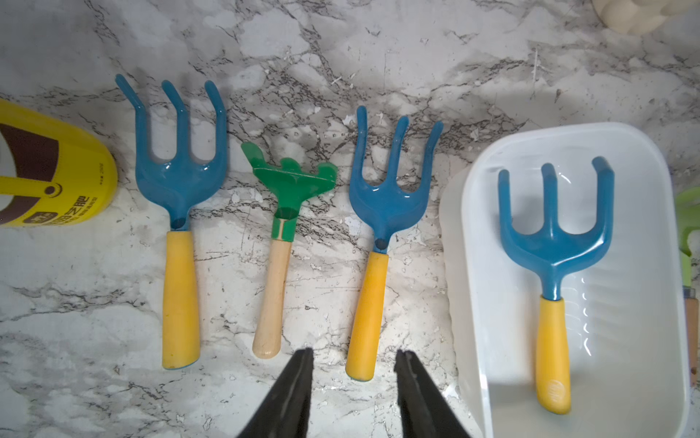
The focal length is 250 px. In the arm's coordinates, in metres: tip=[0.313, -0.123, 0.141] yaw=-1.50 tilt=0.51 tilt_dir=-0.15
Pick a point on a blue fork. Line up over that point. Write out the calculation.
Blue fork: at (390, 208)
Spot straight below the gripper: (335, 284)
Offset right in the image ≈ 0.048 m
Offset up in the image ≈ 0.065 m
Image right, in the arm's axes = (cos(yaw), sin(yaw)) = (cos(-1.50), sin(-1.50)) = (0.071, -0.997)
Image up, in the arm's axes = (-sin(yaw), cos(yaw)) = (0.997, 0.071)
Move = offset right * image right + offset up * image up = 0.048 * (0.071, -0.997) + 0.065 * (0.997, 0.071) = (0.068, -0.043) m
Target = tip + move = (0.313, -0.123) + (0.068, -0.043) = (0.381, -0.166) m
Distance to move = sqrt(0.068^2 + (-0.043)^2) = 0.080 m
Lined up already (within 0.02 m)? 0.080 >= 0.02, so no
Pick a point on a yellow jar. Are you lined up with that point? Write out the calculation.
Yellow jar: at (74, 183)
Spot straight below the gripper: (335, 284)
Offset right in the image ≈ -0.179 m
Offset up in the image ≈ 0.079 m
Image right, in the arm's axes = (cos(yaw), sin(yaw)) = (cos(-1.50), sin(-1.50)) = (0.071, -0.997)
Image up, in the arm's axes = (-sin(yaw), cos(yaw)) = (0.997, 0.071)
Move = offset right * image right + offset up * image up = -0.179 * (0.071, -0.997) + 0.079 * (0.997, 0.071) = (0.066, 0.184) m
Target = tip + move = (0.313, -0.123) + (0.066, 0.184) = (0.379, 0.061) m
Distance to move = sqrt(0.066^2 + 0.184^2) = 0.195 m
Lined up (within 0.02 m)? 0.195 >= 0.02, so no
